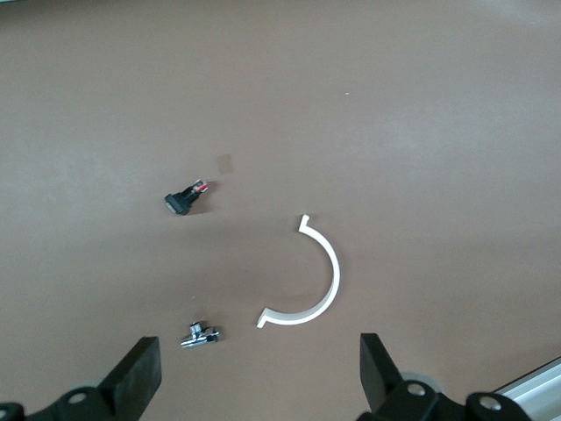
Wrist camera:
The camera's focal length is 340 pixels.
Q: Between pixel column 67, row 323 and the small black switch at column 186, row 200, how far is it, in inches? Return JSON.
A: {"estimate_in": 12.3}
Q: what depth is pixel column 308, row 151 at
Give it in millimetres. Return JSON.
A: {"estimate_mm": 526}
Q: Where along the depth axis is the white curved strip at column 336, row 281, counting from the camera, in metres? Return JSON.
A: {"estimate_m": 0.531}
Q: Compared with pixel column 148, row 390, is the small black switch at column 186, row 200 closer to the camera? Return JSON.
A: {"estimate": false}
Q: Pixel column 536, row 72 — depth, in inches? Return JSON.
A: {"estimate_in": 19.5}
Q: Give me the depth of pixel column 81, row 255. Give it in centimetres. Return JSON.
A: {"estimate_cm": 56.6}
